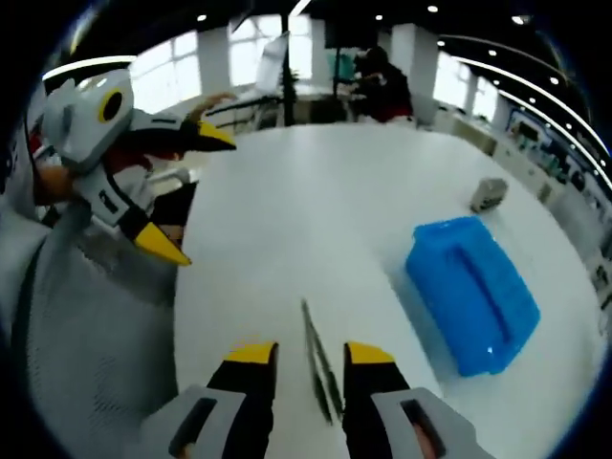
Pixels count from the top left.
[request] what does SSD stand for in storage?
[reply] Solid-state drive
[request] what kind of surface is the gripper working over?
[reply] A white tabletop
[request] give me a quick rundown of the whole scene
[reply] A gripper with yellow-tipped jaws is pointed at slim, dark metal tweezers on a white table, with a blue plastic container and a small grey block-like item to the right. A second gripper with yellow tips is at the left. Behind the table is a large room with bright windows, ceiling lights and a person in dark clothing.
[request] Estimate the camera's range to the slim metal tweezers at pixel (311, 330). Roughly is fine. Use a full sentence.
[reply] Looking through the camera, the slim metal tweezers at pixel (311, 330) is about 17 centimetres away.
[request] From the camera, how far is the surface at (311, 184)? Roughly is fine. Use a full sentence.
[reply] Relative to the camera, the surface at (311, 184) sits at a depth of 33 centimetres.
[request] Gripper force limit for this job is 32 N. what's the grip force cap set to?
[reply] 32 N
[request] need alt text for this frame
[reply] Fisheye wrist view of a gripper over a white table with slim metal tweezers and a blue plastic container.
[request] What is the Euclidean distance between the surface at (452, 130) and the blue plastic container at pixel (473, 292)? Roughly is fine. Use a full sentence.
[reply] The surface at (452, 130) and the blue plastic container at pixel (473, 292) sit about 296 centimetres from each other.
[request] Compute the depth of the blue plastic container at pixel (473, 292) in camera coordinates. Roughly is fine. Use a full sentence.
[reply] The camera sees the blue plastic container at pixel (473, 292) at a depth of 18 centimetres.
